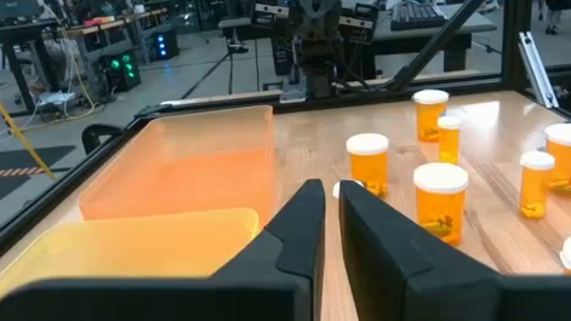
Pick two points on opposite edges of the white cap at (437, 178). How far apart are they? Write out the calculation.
Actual size ≈ 4.4 cm
Endpoints: (414, 178), (467, 178)
Size in the image = 467 − 414 = 53 px
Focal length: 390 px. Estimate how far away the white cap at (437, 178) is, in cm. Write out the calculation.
Distance = focal length × actual size ÷ size in the image = 390 × 4.4 ÷ 53 = 32.4 cm
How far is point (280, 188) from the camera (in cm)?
48.9
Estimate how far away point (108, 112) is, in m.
3.974
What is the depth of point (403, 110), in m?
0.695
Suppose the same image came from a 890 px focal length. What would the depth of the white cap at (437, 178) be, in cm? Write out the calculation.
Distance = focal length × actual size ÷ size in the image = 890 × 4.4 ÷ 53 = 73.9 cm
